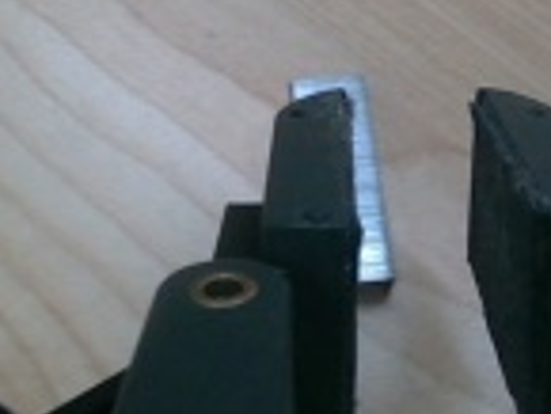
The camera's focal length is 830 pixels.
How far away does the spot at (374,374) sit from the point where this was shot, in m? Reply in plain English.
I'd say 0.124 metres.
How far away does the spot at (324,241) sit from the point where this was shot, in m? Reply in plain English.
I'd say 0.073 metres.
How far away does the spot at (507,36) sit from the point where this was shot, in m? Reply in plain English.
I'd say 0.146 metres.
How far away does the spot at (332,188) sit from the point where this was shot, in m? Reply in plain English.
I'd say 0.077 metres.
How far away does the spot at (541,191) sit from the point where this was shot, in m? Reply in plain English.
I'd say 0.075 metres.
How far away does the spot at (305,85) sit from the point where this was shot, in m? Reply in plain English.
I'd say 0.141 metres.
